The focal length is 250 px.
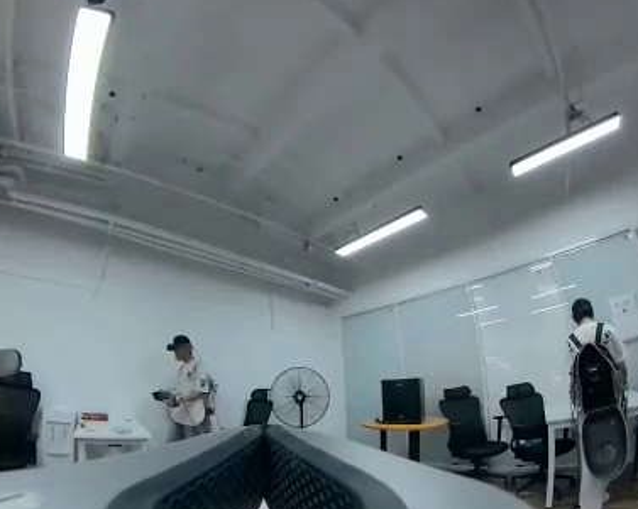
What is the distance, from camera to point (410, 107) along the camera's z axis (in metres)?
2.823

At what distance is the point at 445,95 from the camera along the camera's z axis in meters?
2.672

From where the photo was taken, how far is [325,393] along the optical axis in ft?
10.520

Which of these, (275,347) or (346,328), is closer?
(275,347)

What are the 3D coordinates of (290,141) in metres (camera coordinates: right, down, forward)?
(-0.317, -1.396, 3.109)

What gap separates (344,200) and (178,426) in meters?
3.936

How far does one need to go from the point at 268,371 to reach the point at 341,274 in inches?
97.47

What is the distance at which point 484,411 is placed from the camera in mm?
2678

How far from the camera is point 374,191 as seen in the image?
3.975 meters

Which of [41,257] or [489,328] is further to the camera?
[489,328]

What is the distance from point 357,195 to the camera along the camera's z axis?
13.356ft

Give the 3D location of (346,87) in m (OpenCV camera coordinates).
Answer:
(0.328, -1.755, 2.583)

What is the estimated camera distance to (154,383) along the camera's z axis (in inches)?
89.29

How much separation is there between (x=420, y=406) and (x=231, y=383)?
2370 mm

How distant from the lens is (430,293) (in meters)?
3.868

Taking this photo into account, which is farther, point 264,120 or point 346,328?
point 346,328

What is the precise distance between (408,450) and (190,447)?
3.654 m

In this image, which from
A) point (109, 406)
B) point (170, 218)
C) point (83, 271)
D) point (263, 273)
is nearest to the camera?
point (109, 406)

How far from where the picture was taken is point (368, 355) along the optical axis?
13.610ft

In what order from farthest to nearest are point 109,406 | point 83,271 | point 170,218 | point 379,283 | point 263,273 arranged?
point 379,283, point 263,273, point 170,218, point 83,271, point 109,406

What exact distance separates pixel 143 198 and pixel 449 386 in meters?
4.795

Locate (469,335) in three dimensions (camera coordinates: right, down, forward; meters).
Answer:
(2.088, 1.015, 3.235)

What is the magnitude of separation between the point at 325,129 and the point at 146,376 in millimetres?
3554
